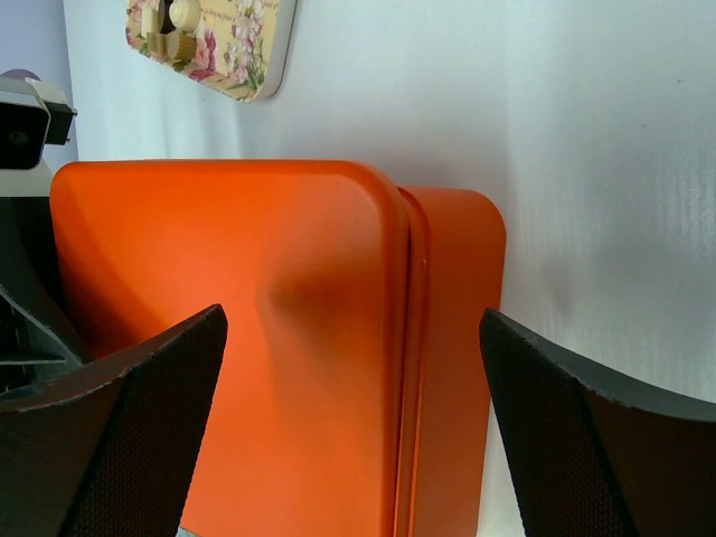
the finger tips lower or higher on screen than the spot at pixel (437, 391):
higher
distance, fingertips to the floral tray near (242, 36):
0.264m
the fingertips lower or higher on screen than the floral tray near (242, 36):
lower
